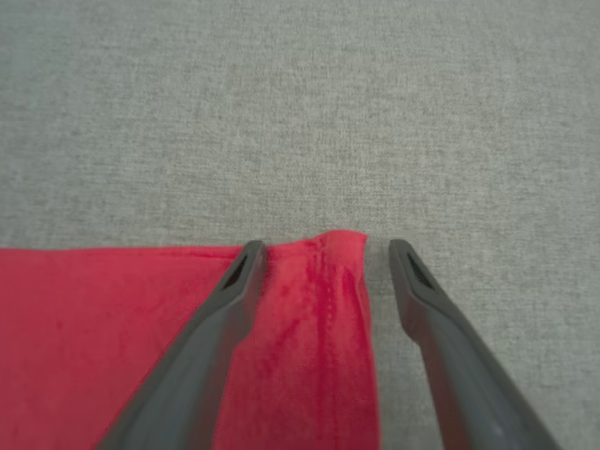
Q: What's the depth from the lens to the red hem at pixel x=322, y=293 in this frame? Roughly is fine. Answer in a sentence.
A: The red hem at pixel x=322, y=293 lies at roughly 10 centimeters from the camera.
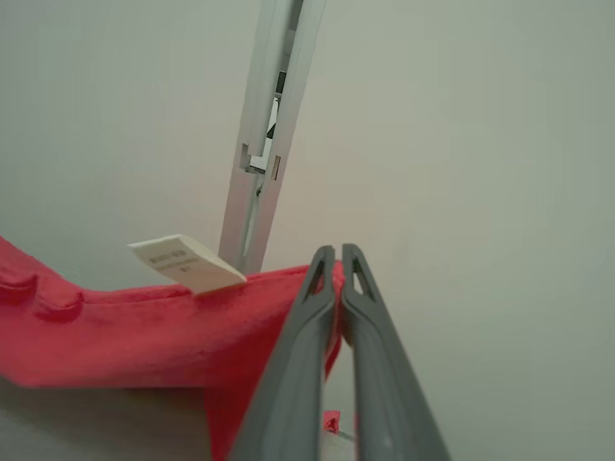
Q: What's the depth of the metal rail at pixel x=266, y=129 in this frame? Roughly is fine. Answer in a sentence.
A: The metal rail at pixel x=266, y=129 lies at roughly 46 centimeters from the camera.
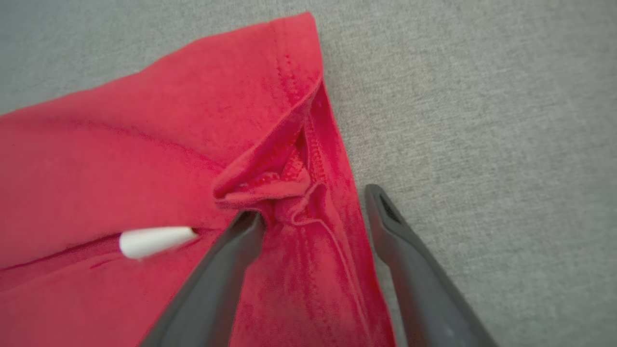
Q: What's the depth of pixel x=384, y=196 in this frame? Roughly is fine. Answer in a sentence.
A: Pixel x=384, y=196 lies at roughly 9 centimeters from the camera.
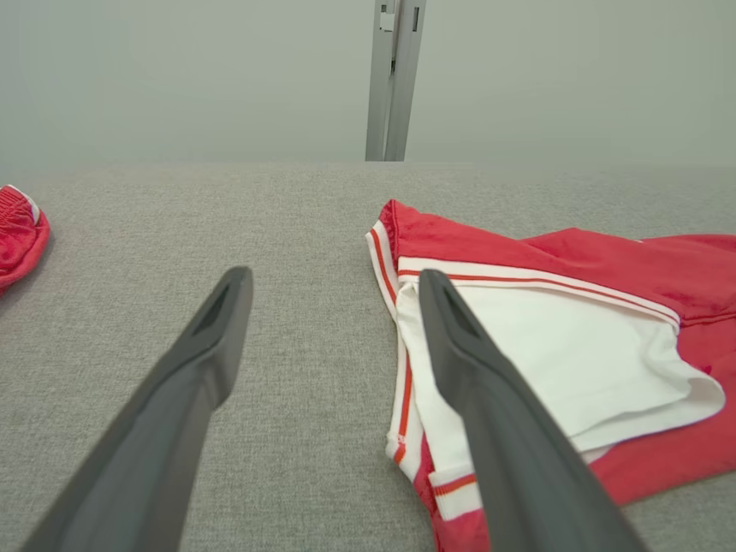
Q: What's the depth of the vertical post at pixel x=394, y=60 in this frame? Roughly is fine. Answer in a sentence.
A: The vertical post at pixel x=394, y=60 lies at roughly 70 centimeters from the camera.
